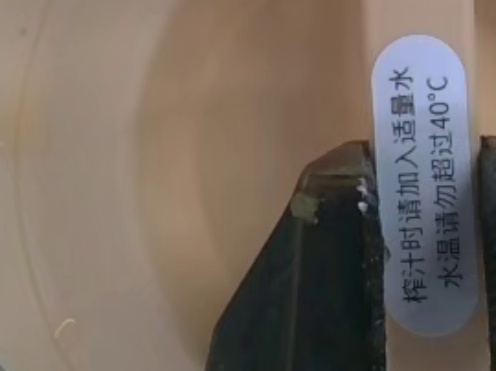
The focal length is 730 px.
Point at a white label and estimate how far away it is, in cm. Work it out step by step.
Pixel: (419, 76)
Opposite edges: (417, 35), (433, 334)
Size in pixels = sqrt((433 - 417)**2 + (334 - 35)**2) = 299 px
Real size ~ 4.1 cm
Depth = focal length * real size / size in pixels = 730 * 4.1 / 299 = 10.0 cm
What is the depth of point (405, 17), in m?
0.107
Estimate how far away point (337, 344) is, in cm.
6.2
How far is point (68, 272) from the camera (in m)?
0.103
